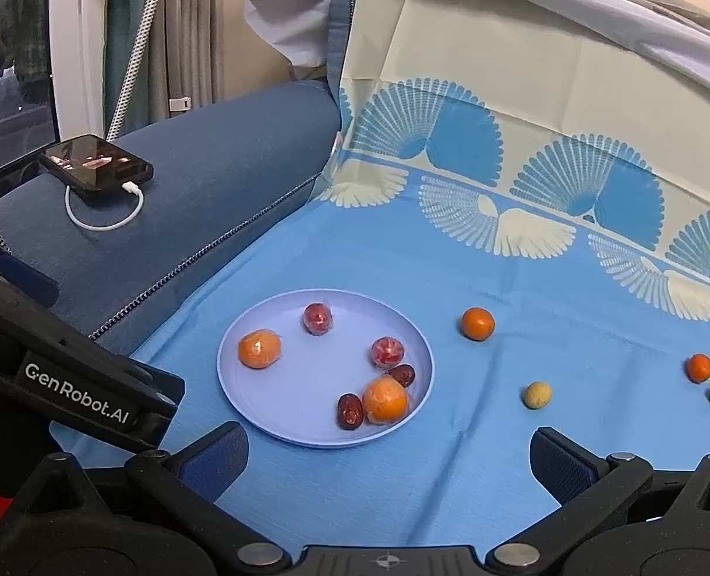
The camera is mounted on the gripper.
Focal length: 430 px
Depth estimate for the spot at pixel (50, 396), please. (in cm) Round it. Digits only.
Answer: 9
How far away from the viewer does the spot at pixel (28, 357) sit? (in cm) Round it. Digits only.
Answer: 9
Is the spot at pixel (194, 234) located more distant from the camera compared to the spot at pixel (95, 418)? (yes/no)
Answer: yes
